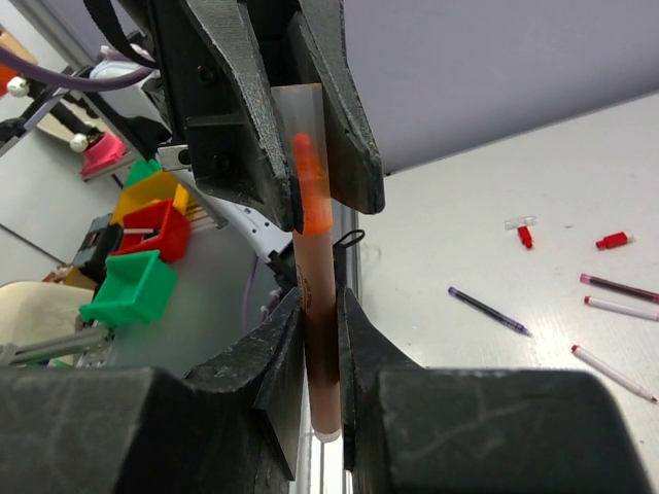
<question>How far does the camera sit from point (497, 21)? (in millimeters) Reply in plain English.</question>
<answer>It's roughly 608 mm from the lens.</answer>
<question>Camera-wise, point (206, 356) or point (18, 252), which is closer? Reply in plain English.</question>
<answer>Point (206, 356) is in front.</answer>
<question>Range to point (494, 468)? (in millimeters) Reply in plain English.</question>
<answer>29 mm, roughly.</answer>
<question>What depth does the camera see point (222, 191) at? (in millimeters) Reply in plain English.</question>
<answer>133 mm, roughly.</answer>
